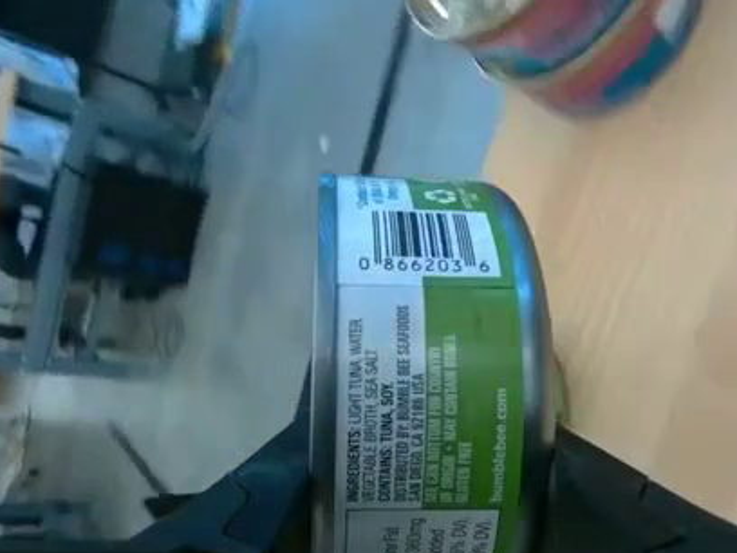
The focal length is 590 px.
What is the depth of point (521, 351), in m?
0.081
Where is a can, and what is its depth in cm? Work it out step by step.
Location: (427, 402)
Opposite edges: (313, 397), (548, 397)
Size in pixels = 548 - 313 = 235 px
Real size ~ 3.3 cm
Distance = focal length * real size / size in pixels = 590 * 3.3 / 235 = 8.3 cm
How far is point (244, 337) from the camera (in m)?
2.071
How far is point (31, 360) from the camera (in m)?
2.557
